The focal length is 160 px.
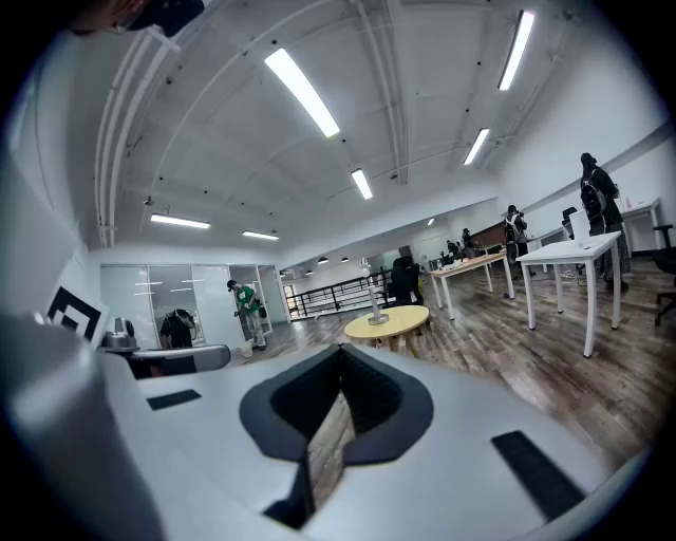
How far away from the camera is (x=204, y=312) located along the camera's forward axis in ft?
10.605

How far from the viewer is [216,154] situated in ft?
7.142

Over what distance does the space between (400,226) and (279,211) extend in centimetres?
387.7

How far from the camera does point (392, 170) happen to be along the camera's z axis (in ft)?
9.862

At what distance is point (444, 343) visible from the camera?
1619mm

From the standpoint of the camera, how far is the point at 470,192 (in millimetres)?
3682

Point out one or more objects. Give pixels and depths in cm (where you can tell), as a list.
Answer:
- table [388, 324]: 97.0 cm
- lamp [377, 301]

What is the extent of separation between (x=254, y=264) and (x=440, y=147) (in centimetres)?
652.6

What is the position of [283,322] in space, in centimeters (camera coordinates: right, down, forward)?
(-215.2, 212.3, 573.6)

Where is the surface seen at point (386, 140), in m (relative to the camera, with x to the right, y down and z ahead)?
(0.988, -2.728, 2.812)

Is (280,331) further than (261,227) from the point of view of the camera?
No

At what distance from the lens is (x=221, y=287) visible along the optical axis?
12.709ft

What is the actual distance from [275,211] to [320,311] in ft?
12.684

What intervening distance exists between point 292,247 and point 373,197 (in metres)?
3.514

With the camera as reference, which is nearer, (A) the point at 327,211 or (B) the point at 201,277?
(B) the point at 201,277

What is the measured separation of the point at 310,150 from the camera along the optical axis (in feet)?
9.324

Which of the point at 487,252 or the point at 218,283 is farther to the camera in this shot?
the point at 487,252

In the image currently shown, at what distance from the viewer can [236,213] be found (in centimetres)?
413.1
